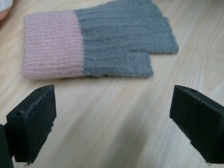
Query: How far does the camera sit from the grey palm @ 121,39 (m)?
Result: 0.16
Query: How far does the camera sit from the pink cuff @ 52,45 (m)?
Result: 0.14
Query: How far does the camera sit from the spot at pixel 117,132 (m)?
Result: 0.12
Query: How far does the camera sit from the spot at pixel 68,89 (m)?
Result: 0.14
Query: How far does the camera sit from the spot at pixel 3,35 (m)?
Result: 0.16
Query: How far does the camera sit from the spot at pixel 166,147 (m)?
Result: 0.12
